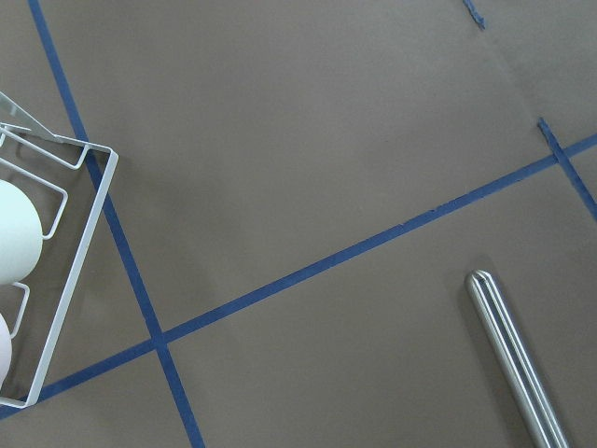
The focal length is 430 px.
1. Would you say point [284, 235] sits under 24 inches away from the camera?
Yes.
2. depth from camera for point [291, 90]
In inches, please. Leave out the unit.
16
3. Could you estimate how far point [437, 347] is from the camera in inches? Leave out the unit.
14
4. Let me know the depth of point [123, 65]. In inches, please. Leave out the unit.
17
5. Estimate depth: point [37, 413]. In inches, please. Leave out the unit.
14
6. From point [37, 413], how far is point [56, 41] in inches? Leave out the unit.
14
